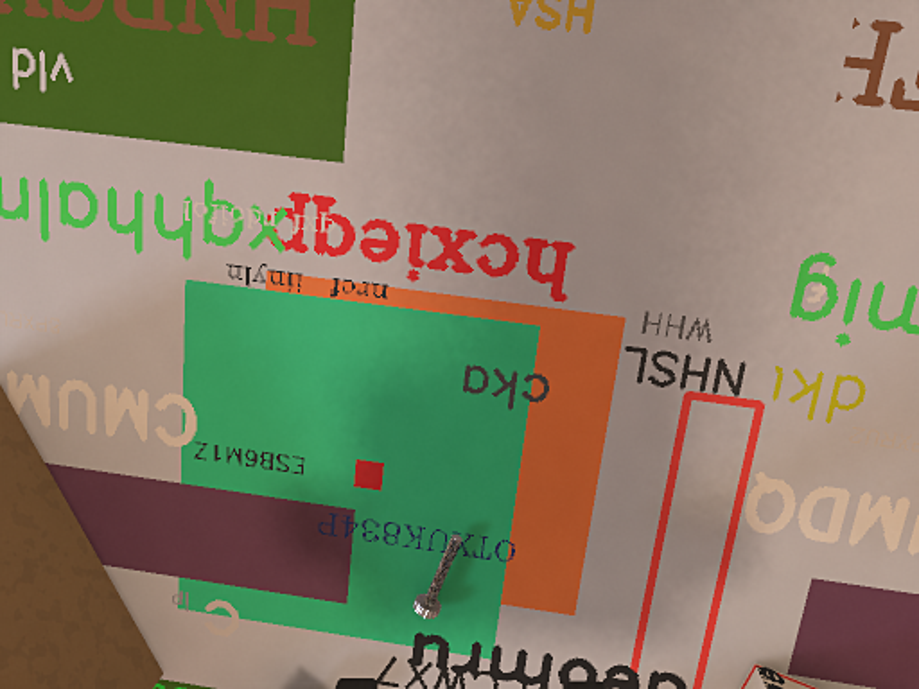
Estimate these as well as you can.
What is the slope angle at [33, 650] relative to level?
~90 degrees
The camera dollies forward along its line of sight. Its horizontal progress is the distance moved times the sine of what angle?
~14 degrees
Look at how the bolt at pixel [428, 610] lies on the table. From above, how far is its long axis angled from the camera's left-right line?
~69 degrees
